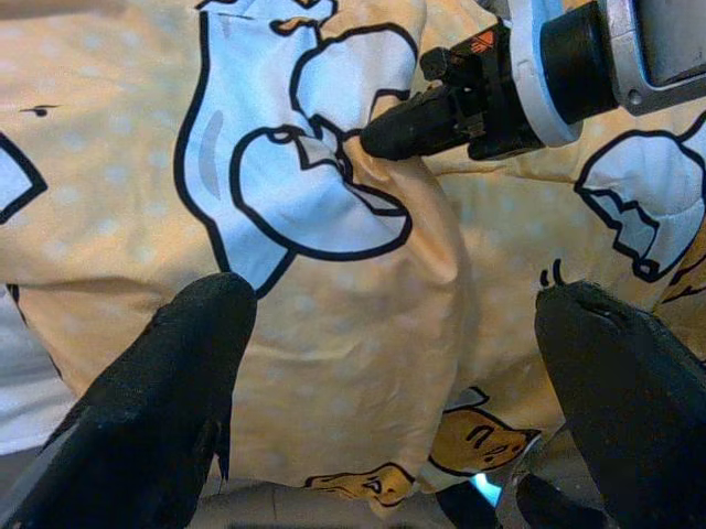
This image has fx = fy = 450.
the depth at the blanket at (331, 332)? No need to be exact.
It's 0.28 m away.
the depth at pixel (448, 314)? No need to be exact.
It's 0.30 m away.
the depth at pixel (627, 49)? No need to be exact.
It's 0.17 m away.
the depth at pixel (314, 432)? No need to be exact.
It's 0.31 m away.
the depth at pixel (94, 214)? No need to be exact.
It's 0.24 m away.
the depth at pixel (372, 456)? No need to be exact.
It's 0.35 m away.
